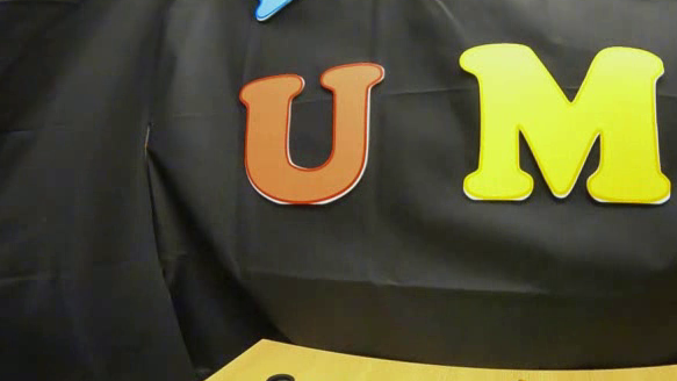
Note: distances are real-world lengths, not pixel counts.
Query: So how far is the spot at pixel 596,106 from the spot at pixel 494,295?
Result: 385mm
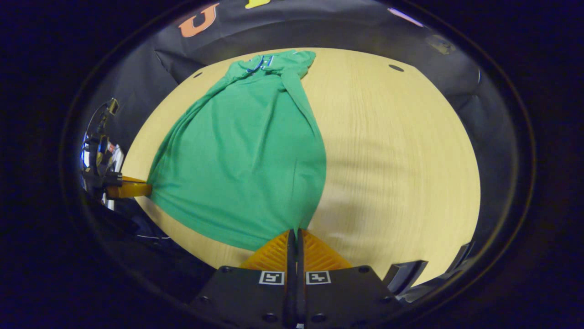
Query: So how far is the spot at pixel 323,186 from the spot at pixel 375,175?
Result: 65mm
